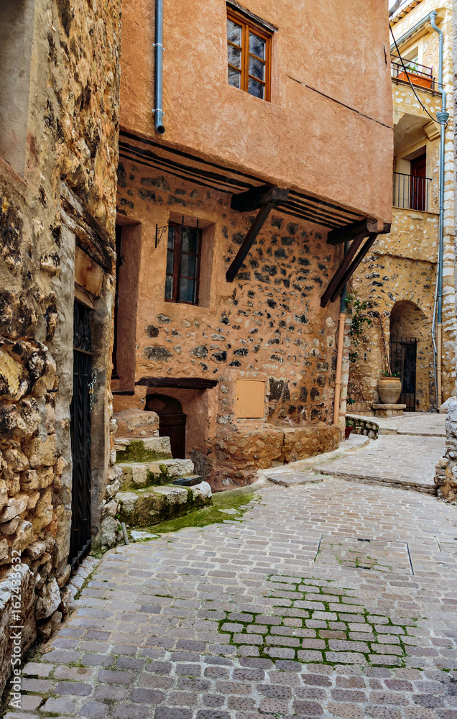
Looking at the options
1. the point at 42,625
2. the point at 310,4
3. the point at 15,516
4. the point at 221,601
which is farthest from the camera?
the point at 310,4

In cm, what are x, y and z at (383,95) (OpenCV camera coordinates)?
(243, -413, 807)

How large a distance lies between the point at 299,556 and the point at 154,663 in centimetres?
181

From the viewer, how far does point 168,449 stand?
568 centimetres

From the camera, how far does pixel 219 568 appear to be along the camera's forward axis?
354cm

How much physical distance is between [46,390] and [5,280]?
2.08 feet

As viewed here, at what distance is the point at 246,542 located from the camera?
418 cm

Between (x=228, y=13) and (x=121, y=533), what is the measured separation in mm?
6186

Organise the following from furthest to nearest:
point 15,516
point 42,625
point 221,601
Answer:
point 221,601 > point 42,625 > point 15,516

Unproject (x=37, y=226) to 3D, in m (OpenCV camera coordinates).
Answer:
(-0.85, -0.59, 2.28)

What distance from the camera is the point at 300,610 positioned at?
9.89 feet

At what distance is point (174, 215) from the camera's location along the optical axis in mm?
6879

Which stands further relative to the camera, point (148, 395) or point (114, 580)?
point (148, 395)

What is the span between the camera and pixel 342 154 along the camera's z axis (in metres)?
7.34

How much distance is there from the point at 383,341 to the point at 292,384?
7.22 meters

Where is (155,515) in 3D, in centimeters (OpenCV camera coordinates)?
(-63, 134, 442)

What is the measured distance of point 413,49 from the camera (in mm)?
16562

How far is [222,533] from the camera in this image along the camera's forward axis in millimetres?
4363

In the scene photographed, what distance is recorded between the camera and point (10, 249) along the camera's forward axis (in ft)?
6.57

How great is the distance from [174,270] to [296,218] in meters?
2.20

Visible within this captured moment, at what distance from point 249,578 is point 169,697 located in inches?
53.8

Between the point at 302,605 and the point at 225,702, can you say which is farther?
the point at 302,605

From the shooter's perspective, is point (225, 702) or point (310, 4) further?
point (310, 4)
